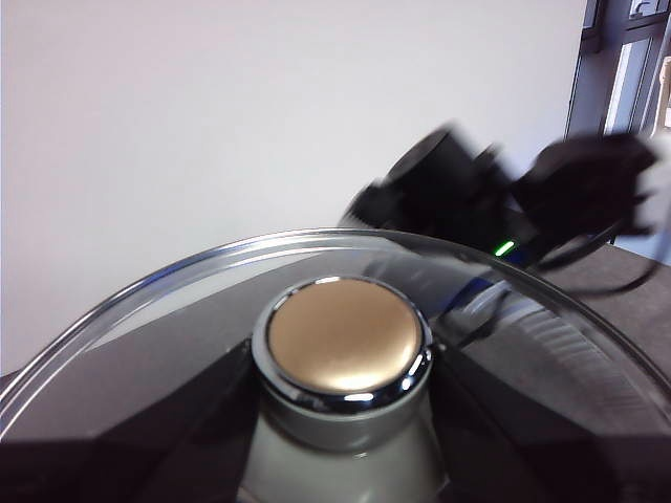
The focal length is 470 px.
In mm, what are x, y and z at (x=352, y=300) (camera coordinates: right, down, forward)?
(2, 12, 114)

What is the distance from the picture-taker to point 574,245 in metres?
0.342

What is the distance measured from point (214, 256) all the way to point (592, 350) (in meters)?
0.147

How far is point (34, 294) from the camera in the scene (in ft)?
2.397

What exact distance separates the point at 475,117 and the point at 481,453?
4.283ft

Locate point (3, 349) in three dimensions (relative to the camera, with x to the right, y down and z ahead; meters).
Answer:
(-0.519, 0.149, 0.728)

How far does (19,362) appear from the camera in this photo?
2.461 ft

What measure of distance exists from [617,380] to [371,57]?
940mm

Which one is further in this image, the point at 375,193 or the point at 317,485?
the point at 375,193

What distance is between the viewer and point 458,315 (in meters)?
0.186

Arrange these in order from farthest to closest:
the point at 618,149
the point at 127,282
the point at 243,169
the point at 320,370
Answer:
1. the point at 243,169
2. the point at 127,282
3. the point at 618,149
4. the point at 320,370

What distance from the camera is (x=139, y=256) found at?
2.693ft

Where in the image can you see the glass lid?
(158, 315)

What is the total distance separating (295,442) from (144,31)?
2.445 ft

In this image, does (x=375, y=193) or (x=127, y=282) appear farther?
(x=127, y=282)

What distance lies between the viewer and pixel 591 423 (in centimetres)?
14.8

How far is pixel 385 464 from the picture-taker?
4.24 inches

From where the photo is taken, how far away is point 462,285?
0.629 ft
